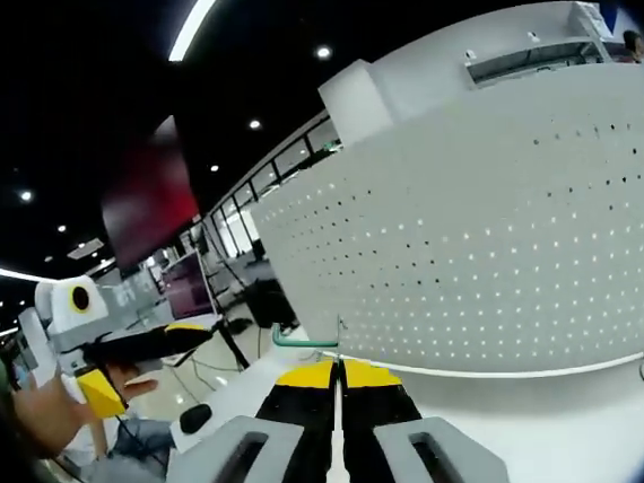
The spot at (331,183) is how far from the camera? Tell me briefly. Maybe 322 millimetres.
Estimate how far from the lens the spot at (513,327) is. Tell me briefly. About 210 millimetres.
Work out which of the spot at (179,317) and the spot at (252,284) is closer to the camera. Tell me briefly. It looks like the spot at (179,317) is nearer.
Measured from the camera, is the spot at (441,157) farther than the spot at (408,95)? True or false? False.
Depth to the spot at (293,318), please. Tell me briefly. It's about 2627 millimetres away.
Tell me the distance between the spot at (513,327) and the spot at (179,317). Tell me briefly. My estimate is 1059 millimetres.
